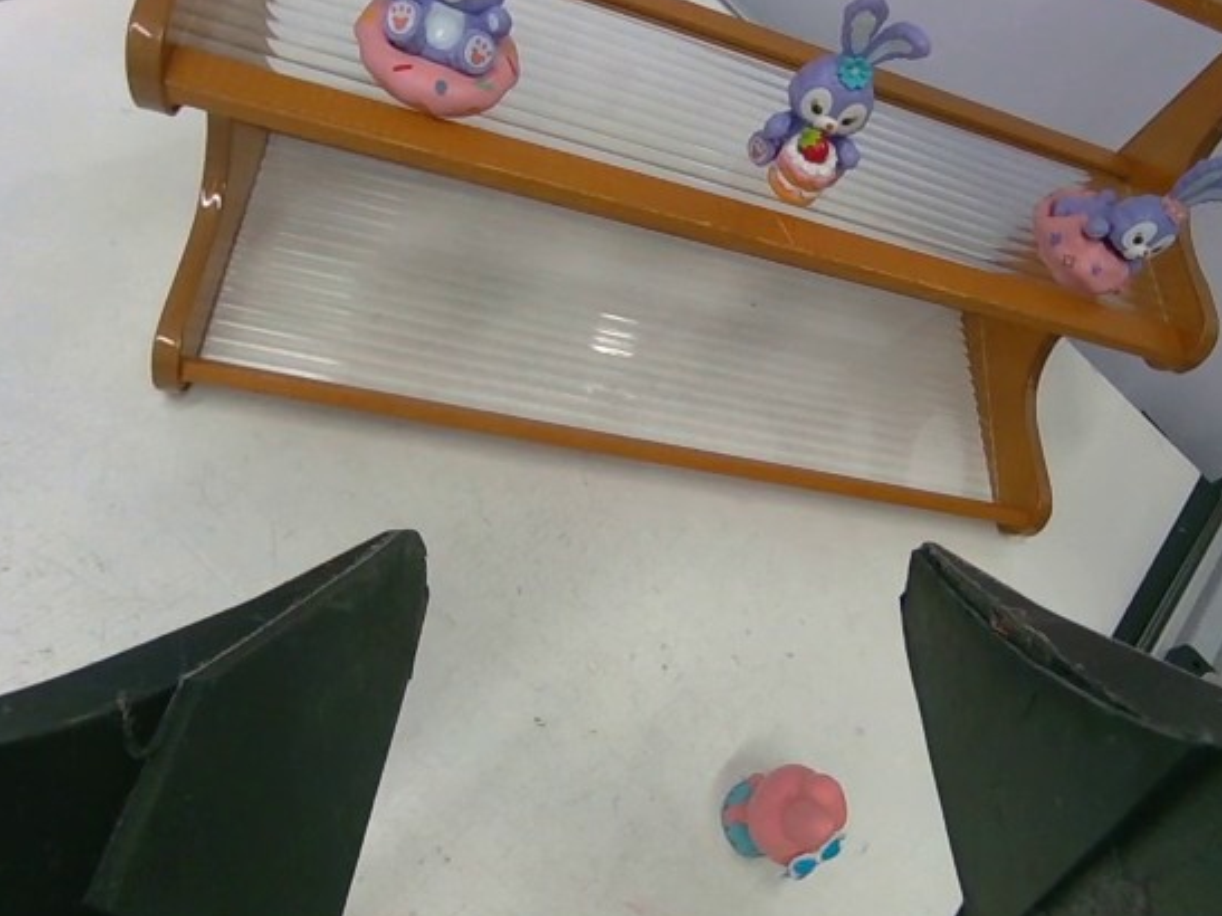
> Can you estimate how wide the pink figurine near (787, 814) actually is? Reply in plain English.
Maybe 4 cm.
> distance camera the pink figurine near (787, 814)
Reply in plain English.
Roughly 38 cm from the viewpoint.
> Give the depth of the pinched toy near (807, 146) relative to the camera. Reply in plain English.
The pinched toy near (807, 146) sits about 38 cm away.
